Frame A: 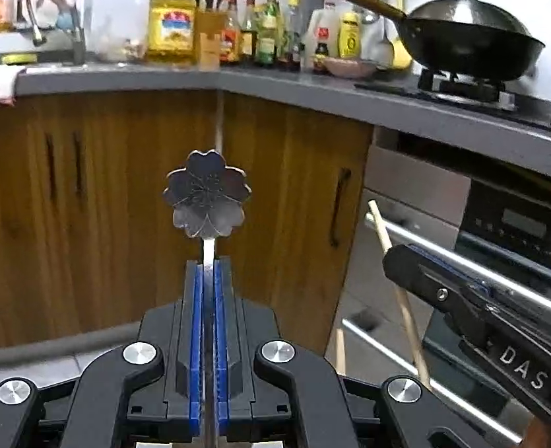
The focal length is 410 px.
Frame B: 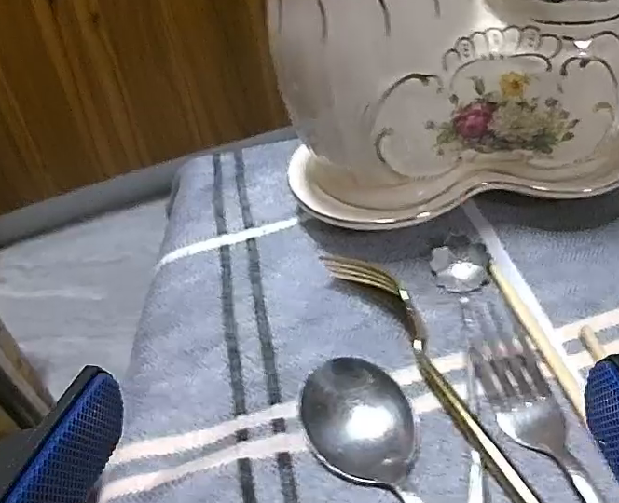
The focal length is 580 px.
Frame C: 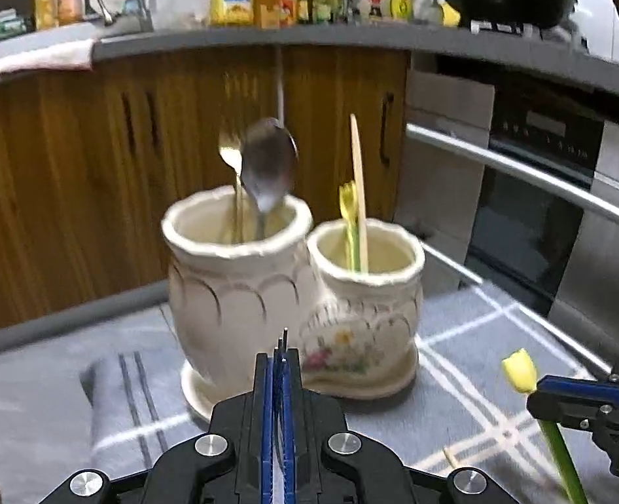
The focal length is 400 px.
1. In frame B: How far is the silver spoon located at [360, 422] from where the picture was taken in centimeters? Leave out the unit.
20.2
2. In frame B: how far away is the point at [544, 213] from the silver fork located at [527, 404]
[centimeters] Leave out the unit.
11.7
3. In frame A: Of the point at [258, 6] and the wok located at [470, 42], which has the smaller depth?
wok located at [470, 42]
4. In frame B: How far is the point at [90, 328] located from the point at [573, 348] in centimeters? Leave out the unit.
94.8
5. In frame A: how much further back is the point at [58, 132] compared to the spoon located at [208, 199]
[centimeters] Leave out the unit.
63.8
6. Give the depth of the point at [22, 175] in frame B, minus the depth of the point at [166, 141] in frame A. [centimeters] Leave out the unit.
15.9
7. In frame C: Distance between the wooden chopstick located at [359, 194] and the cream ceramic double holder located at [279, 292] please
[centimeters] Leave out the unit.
11.5
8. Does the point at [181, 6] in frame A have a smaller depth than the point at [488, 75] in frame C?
Nope.
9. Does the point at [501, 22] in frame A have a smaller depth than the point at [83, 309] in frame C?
Yep.
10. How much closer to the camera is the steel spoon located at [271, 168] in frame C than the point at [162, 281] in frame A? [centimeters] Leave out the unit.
88.3
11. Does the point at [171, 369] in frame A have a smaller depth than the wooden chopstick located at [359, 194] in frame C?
Yep.
